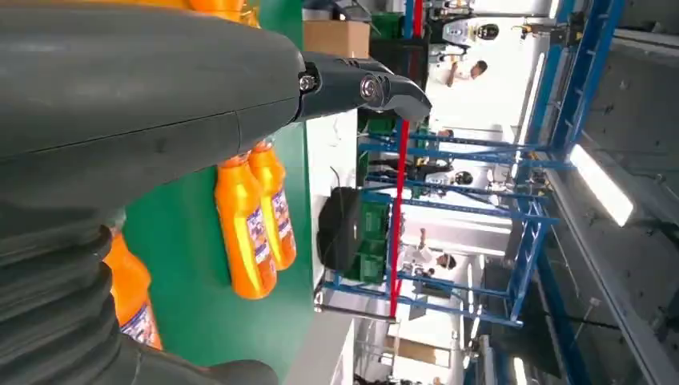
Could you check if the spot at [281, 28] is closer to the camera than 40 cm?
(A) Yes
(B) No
B
